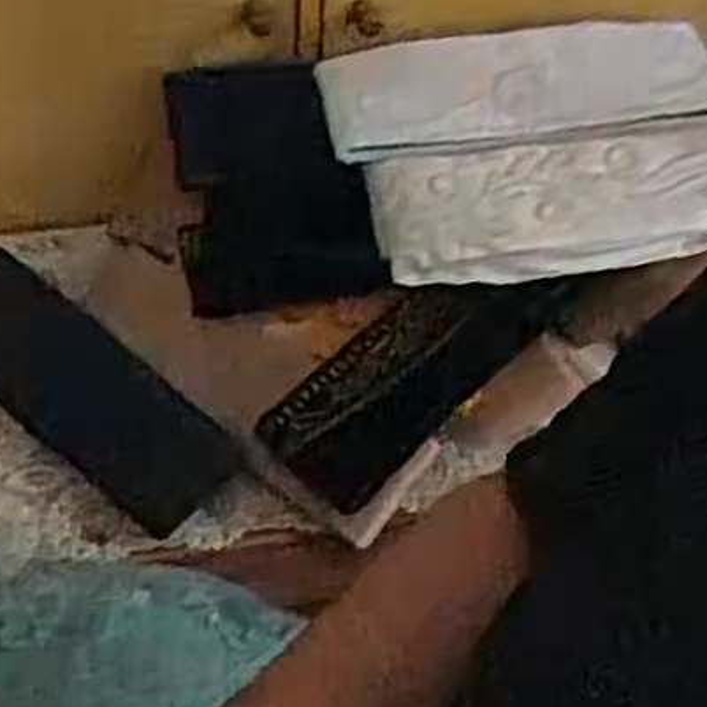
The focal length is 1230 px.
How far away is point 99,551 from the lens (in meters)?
0.809

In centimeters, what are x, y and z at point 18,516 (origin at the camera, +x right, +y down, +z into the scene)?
(-22.7, 11.0, 82.6)

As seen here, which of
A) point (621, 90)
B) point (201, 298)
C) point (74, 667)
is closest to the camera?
point (74, 667)

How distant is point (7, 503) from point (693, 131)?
1.791 feet

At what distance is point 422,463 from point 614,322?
0.167 m

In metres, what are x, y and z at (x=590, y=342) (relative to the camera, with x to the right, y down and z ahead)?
(0.164, -0.007, 0.860)

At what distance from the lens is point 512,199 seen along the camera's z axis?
2.761 feet

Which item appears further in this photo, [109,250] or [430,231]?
[109,250]

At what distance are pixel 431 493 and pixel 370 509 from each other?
0.044m

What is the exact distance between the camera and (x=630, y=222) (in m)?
0.838

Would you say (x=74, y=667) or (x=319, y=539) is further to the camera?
(x=319, y=539)

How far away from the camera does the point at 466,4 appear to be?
1.059 metres

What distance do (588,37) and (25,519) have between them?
1.724 ft

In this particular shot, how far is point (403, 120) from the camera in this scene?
86.8 centimetres

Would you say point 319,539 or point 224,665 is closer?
point 224,665

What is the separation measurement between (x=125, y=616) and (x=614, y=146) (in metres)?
0.479

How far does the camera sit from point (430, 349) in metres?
0.848

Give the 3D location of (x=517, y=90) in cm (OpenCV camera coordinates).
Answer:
(11.6, -18.4, 88.8)

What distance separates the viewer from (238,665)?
2.082ft

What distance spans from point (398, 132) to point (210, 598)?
1.210 feet

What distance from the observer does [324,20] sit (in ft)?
3.195

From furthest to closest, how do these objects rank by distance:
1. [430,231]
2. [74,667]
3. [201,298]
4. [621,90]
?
[201,298] → [621,90] → [430,231] → [74,667]

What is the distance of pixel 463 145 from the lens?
0.878 meters
